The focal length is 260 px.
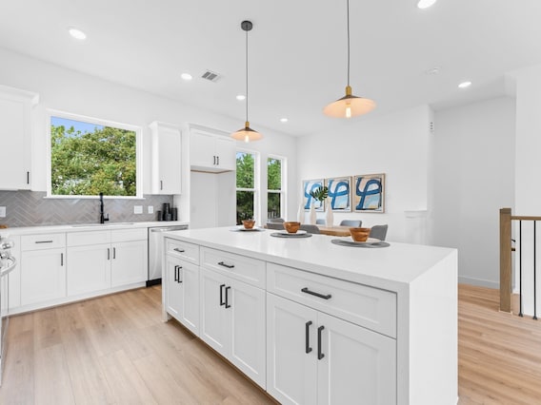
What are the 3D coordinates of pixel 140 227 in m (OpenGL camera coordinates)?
(-1.80, -0.35, -3.49)

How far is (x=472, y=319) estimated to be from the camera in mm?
2768

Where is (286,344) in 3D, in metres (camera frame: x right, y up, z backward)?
(0.08, -0.73, -1.33)

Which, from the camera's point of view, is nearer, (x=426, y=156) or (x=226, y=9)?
(x=226, y=9)

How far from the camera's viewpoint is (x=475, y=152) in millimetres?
4587

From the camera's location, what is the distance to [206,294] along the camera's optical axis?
190cm

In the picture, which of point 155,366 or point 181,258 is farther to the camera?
point 181,258

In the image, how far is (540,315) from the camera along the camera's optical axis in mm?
3190

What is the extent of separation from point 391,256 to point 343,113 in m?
1.39

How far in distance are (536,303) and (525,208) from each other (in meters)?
1.14

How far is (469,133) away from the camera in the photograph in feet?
15.2

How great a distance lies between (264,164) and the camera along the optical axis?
5.91 m

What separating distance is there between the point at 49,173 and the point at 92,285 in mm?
1538

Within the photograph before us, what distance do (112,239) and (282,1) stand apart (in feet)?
10.5

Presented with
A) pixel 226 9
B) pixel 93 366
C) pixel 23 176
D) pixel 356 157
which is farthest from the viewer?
pixel 356 157

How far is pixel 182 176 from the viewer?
414 centimetres

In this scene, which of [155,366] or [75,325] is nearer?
[155,366]

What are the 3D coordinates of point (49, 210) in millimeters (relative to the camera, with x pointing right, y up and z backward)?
(-2827, -104, -3166)

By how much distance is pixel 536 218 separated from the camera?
288 cm

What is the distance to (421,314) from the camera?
1013 millimetres

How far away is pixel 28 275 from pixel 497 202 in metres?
6.57

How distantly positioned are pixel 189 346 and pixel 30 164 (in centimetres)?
270

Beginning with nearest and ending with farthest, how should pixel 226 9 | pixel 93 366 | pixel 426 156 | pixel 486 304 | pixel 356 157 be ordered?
pixel 93 366, pixel 226 9, pixel 486 304, pixel 426 156, pixel 356 157
